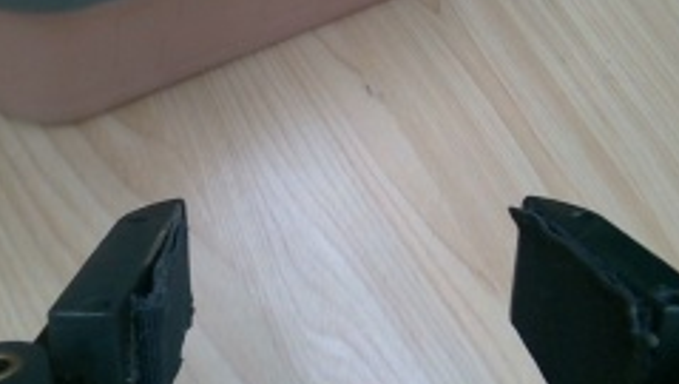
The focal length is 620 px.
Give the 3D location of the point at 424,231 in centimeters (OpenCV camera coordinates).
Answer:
(3.5, 1.7, 26.1)

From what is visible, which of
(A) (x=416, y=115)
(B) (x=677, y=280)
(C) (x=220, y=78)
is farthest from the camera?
(A) (x=416, y=115)

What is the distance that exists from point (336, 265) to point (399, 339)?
3.7cm

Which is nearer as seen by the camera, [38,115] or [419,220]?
[38,115]

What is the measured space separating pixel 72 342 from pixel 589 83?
32.2cm

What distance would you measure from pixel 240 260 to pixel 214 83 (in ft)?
0.258

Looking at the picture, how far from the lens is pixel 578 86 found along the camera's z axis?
33.0 cm

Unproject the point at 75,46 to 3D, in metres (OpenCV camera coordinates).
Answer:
(-0.081, -0.045, 0.185)

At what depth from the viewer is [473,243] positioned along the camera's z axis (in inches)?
10.51

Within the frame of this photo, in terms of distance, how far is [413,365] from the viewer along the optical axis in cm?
23.5

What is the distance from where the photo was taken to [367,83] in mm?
286

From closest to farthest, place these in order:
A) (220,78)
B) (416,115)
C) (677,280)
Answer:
(677,280) < (220,78) < (416,115)

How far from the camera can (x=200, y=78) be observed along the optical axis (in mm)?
258

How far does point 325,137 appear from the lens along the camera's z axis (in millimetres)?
265

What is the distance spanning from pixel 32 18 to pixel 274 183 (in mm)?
111

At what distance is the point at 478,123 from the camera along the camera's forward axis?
297 millimetres

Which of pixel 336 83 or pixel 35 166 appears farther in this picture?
pixel 336 83

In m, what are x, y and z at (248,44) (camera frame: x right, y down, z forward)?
(-0.039, -0.062, 0.259)

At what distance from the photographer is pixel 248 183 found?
0.801ft

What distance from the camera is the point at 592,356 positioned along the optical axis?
0.081 meters

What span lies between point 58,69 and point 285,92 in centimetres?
10.1

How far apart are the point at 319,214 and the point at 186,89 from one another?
0.249ft

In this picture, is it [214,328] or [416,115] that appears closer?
[214,328]
